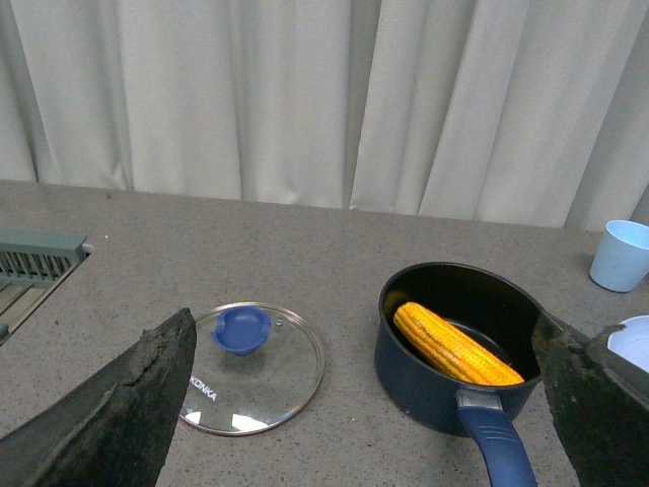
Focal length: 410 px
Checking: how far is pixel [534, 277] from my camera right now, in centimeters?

60.3 centimeters.

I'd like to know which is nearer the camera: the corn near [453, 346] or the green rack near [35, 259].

The corn.

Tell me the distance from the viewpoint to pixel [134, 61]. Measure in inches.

24.4 inches.

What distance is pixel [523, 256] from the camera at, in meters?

0.651 meters.

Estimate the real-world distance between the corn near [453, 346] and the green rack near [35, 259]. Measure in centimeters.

60.6 centimeters.

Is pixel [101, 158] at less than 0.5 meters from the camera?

No.

